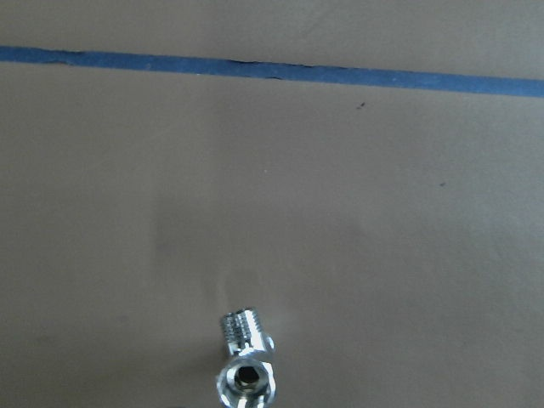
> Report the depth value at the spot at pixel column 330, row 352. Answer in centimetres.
22.6 centimetres
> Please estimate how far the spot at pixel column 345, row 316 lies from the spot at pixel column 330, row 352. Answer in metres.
0.022 metres
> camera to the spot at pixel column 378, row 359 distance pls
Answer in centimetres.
22.5 centimetres
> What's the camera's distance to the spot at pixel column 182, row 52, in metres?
0.239 metres
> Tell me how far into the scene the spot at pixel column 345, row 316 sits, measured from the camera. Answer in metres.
0.227 metres
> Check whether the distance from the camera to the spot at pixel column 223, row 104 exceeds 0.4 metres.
nope
